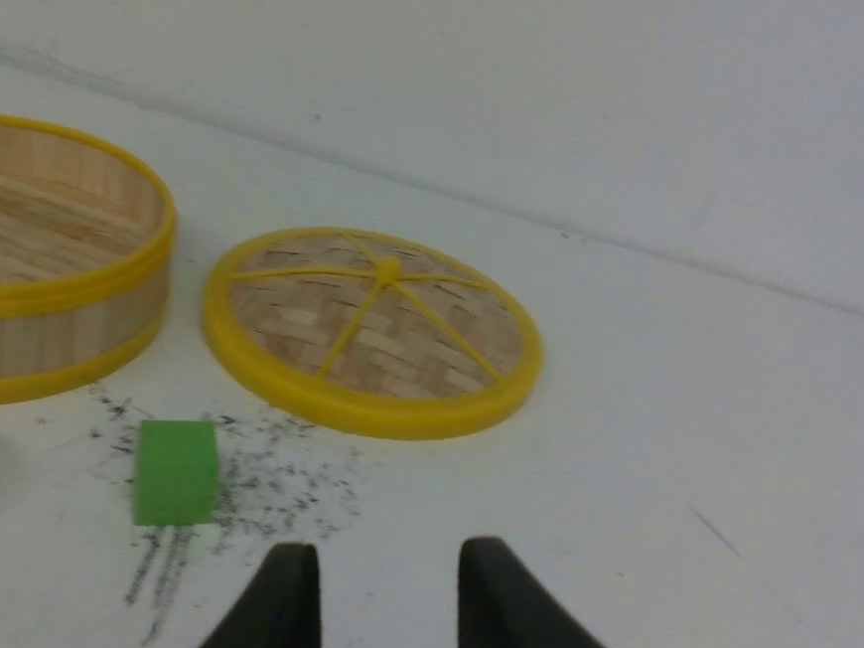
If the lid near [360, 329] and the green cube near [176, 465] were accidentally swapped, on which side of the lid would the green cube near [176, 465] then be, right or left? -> right
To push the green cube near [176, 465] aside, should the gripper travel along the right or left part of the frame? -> left
